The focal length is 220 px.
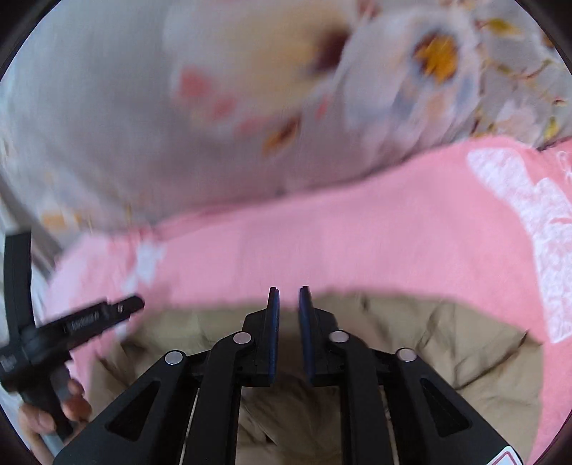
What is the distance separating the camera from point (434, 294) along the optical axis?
14.6 cm

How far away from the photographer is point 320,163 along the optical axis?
0.253 metres

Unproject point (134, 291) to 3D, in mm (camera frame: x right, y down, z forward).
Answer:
(-247, 83, 291)

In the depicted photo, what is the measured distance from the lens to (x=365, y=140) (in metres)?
0.222

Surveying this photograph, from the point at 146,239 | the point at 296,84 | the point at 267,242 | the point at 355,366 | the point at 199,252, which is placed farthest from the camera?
the point at 146,239

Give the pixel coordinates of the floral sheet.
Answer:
(107, 125)

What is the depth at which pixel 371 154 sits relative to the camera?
24.4 centimetres

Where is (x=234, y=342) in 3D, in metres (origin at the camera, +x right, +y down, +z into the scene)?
(-0.019, 0.037, 0.072)

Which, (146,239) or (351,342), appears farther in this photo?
(146,239)

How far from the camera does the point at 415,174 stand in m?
0.245

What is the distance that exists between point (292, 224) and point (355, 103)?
0.156m

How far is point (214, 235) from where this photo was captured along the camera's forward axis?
1.009ft

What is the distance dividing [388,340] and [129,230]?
1.611 feet

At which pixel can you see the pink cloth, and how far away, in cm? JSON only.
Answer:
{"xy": [357, 233], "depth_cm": 22.2}

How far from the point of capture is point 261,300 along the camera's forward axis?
21.1 cm

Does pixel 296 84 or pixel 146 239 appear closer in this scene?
pixel 296 84

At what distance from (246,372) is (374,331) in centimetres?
9.6

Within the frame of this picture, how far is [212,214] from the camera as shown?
1.117ft

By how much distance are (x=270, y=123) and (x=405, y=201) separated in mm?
169
